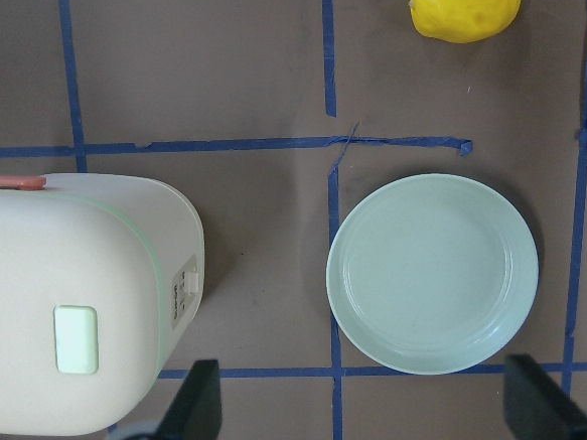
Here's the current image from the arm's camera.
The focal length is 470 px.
The button near column 75, row 321 is positioned to the gripper's left.
The distance from the camera to the button near column 75, row 321 is 28 cm.
